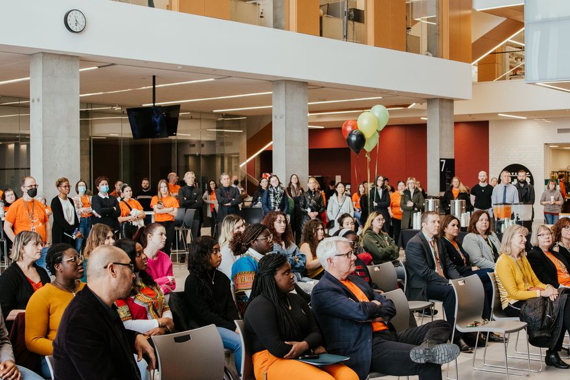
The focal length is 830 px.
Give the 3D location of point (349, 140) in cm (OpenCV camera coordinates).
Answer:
(137, -104, 1744)

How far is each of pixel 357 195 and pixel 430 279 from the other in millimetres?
12167

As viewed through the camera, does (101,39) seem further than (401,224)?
No

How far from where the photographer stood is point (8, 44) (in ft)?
43.2

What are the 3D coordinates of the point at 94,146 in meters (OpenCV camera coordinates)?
(-5.47, -1.24, 24.01)

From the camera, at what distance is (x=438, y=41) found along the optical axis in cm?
2218

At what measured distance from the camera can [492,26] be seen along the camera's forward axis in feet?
84.0

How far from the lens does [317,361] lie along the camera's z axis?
492cm

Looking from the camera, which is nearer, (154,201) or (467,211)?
(154,201)

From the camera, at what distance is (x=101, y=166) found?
24.3 meters

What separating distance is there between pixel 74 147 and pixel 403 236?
577 cm

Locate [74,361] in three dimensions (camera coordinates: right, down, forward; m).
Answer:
(-0.93, 0.76, 3.71)

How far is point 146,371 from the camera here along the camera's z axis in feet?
18.5

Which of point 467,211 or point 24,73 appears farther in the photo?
point 467,211

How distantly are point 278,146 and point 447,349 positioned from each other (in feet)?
44.2

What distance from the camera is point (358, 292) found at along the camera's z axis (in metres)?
5.50

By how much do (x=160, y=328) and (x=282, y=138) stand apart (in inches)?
499

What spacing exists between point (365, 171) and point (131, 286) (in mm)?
31006

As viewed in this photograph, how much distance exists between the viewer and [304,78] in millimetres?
18077

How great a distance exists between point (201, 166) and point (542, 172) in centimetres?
1184

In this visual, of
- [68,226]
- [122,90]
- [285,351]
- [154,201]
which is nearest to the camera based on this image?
[285,351]

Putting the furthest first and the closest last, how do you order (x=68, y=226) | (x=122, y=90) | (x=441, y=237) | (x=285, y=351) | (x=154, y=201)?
(x=122, y=90), (x=154, y=201), (x=68, y=226), (x=441, y=237), (x=285, y=351)

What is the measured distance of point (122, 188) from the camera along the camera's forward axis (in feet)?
51.5
